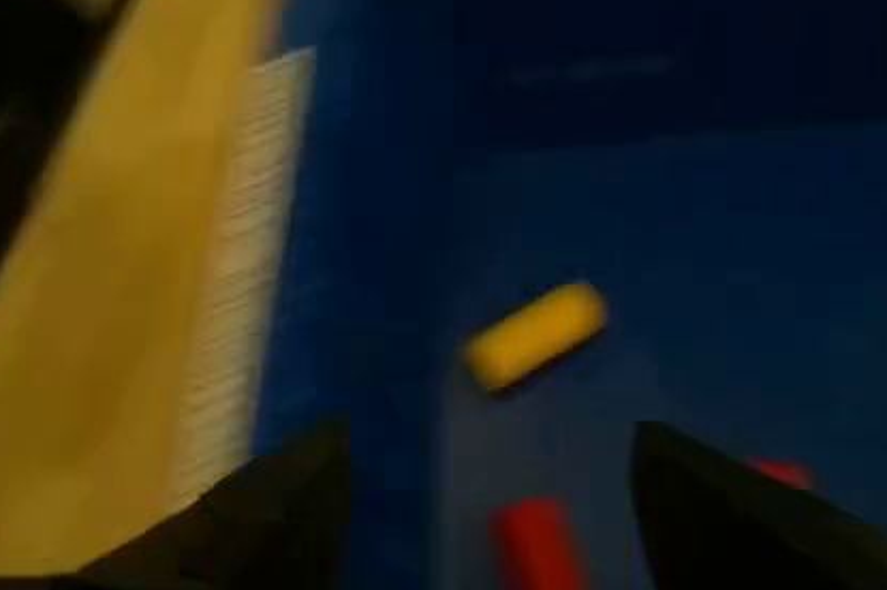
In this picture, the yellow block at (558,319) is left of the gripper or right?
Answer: right
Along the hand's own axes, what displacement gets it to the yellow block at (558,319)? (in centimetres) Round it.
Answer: 5 right; 6 down; 22 forward
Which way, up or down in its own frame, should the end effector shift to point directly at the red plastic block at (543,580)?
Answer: down
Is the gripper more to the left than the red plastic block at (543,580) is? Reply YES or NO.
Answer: YES
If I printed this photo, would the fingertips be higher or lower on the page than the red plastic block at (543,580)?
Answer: higher
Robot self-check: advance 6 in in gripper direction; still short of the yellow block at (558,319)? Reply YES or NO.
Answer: YES
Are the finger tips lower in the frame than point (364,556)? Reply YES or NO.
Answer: NO
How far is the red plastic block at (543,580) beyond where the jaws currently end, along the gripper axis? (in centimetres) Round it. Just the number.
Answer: 14
